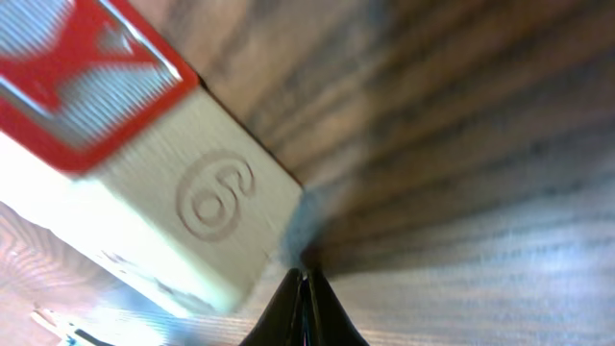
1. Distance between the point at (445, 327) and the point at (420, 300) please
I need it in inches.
0.6
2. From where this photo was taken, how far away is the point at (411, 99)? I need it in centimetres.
5.0
